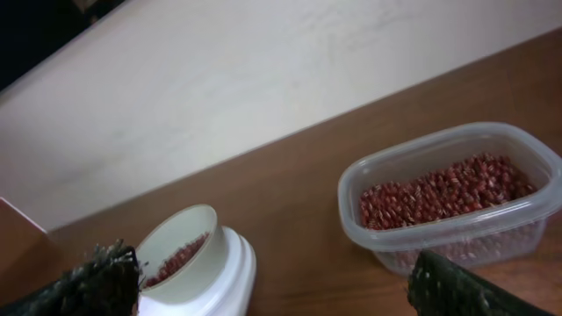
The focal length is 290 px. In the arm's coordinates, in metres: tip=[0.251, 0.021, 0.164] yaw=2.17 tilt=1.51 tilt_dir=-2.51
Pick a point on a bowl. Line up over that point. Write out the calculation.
Bowl: pixel (194, 222)
Spot straight below the gripper: below the image
Error right in the image ≈ -0.180 m
Error up in the image ≈ 0.220 m
Image right, in the arm's axes = (cos(yaw), sin(yaw)) = (cos(2.17), sin(2.17)) = (-0.564, 0.826)
Image up, in the arm's axes = (-sin(yaw), cos(yaw)) = (-0.826, -0.564)
Move = error right × image right + error up × image up = -0.180 × (-0.564, 0.826) + 0.220 × (-0.826, -0.564) = (-0.080, -0.273) m
Target = tip + move = (0.251, 0.021) + (-0.080, -0.273) = (0.171, -0.252) m
Distance to move = √((-0.080)² + (-0.273)²) = 0.284 m
Lined up to begin with (within 0.02 m)? 0.284 ≥ 0.02, so no
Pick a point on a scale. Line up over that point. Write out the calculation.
Scale: pixel (223, 299)
Spot straight below the gripper: below the image
Error right in the image ≈ -0.141 m
Error up in the image ≈ 0.122 m
Image right, in the arm's axes = (cos(yaw), sin(yaw)) = (cos(2.17), sin(2.17)) = (-0.564, 0.826)
Image up, in the arm's axes = (-sin(yaw), cos(yaw)) = (-0.826, -0.564)
Move = error right × image right + error up × image up = -0.141 × (-0.564, 0.826) + 0.122 × (-0.826, -0.564) = (-0.021, -0.185) m
Target = tip + move = (0.251, 0.021) + (-0.021, -0.185) = (0.230, -0.164) m
Distance to move = √((-0.021)² + (-0.185)²) = 0.186 m
Lined up to begin with (within 0.02 m)? 0.186 ≥ 0.02, so no
